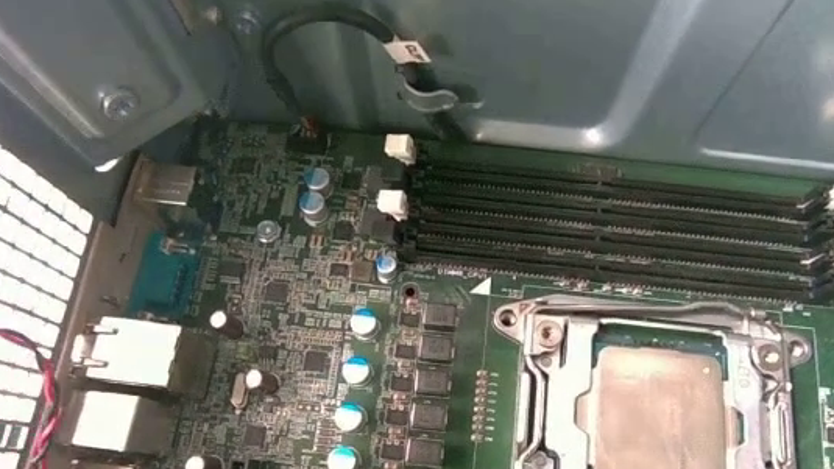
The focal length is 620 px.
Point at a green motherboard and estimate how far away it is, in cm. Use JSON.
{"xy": [293, 351], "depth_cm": 19.4}
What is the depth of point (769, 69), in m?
0.170
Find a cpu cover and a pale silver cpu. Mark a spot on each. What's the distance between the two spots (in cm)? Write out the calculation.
Cpu cover: at (653, 331), depth ≈ 19.7 cm
Pale silver cpu: at (661, 423), depth ≈ 18.2 cm
Gap across the image ≈ 2.6 cm
Depth gap = 19.7 - 18.2 = 1.5 cm
Distance = √(gap across the image² + depth gap²) = √(2.6² + 1.5²) = 3.0 cm
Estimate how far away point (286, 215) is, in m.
0.208
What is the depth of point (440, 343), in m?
0.189
